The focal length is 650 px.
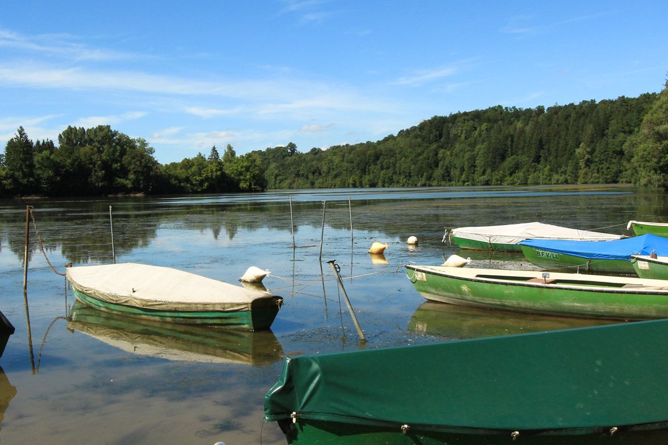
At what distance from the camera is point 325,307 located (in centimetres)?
1721

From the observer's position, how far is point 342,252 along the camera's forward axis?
96.7 feet

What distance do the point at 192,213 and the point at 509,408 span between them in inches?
2321

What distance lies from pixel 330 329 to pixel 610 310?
6.14 m

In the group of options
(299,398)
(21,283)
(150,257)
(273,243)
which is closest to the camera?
(299,398)

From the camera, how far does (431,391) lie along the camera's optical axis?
21.7 ft

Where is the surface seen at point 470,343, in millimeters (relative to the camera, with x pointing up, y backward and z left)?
(-1284, -7075, -1429)

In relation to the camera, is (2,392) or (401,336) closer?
(2,392)

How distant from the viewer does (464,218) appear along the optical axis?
48.2m

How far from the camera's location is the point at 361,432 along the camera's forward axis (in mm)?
6572

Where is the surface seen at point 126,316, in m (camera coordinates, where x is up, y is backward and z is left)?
(-2.36, -15.95, 5.20)

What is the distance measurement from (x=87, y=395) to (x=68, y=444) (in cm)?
206

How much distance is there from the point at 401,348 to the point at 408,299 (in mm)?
11523

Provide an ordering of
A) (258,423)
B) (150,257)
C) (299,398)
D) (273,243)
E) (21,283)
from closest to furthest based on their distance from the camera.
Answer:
(299,398) < (258,423) < (21,283) < (150,257) < (273,243)

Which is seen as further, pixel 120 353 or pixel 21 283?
pixel 21 283

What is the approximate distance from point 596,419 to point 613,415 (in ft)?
0.67

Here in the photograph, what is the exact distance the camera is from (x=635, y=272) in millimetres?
21186

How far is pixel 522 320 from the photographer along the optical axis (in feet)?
51.4

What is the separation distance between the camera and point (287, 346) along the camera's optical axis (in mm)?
13497

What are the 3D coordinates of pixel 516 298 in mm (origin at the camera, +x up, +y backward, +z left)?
(-1794, -15803, -4273)

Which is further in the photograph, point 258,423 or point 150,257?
point 150,257

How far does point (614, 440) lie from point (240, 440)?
4.44m

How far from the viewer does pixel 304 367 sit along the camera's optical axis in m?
6.51
